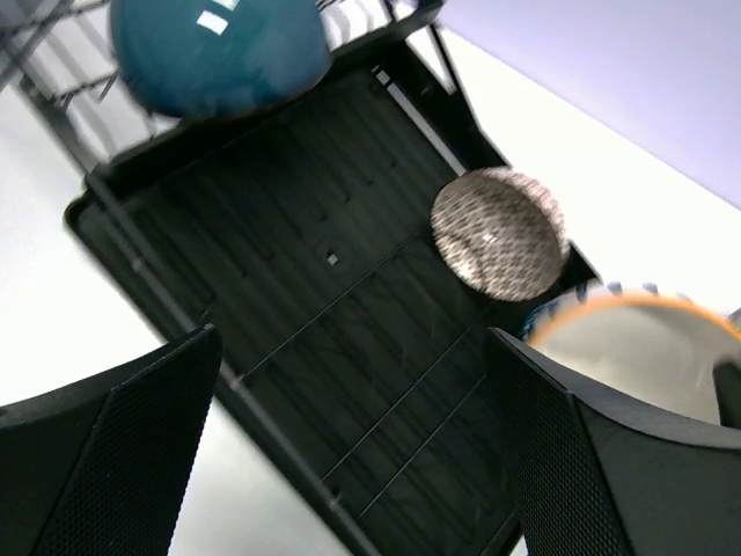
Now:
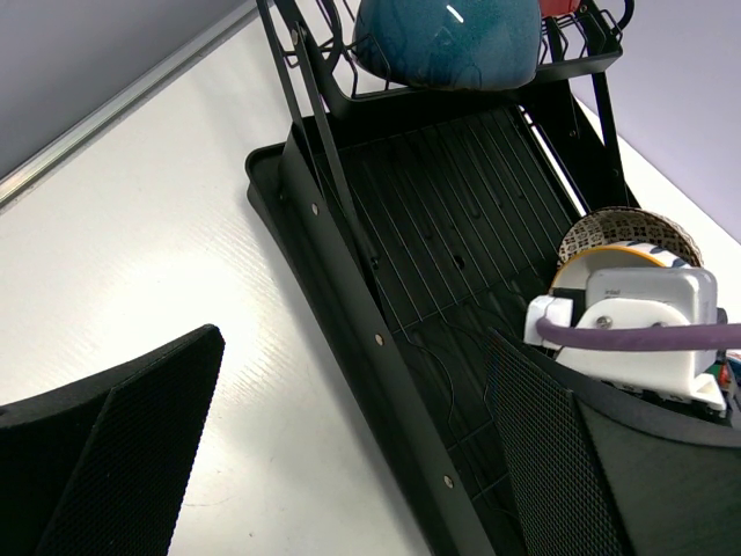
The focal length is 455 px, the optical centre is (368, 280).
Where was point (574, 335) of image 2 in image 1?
moved
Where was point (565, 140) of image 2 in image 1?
[422, 98]
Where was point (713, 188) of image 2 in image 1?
[601, 98]
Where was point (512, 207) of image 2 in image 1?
[385, 179]
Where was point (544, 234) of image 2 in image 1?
[425, 199]
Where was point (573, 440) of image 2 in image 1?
on the gripper
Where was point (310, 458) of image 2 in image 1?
[220, 492]
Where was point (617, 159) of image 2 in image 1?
[469, 115]
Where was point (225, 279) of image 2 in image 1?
[87, 341]
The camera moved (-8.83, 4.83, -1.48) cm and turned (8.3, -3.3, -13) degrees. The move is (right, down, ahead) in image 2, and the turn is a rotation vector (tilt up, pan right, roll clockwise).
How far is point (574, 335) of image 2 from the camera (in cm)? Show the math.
In image 1: it moved, so can't triangulate
Depth by eye: about 17.4 cm
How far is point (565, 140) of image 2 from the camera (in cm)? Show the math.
In image 1: (422, 98)
Lens distortion: small
Corrected for the turn = (422, 98) rotated by (-8.3, 3.3, 13) degrees = (477, 188)
Shift in x = 477 - 565 = -88 px
Pixels from centre = 477 - 368 = 109 px
Depth = (focal length * move right - pixels from centre * move ahead) / shift = (455 * (-8.83) - 109 * (-1.48)) / (-88) = (-4017.65 - (-161.32)) / (-88) = -3856.33 / (-88) = 43.8 cm
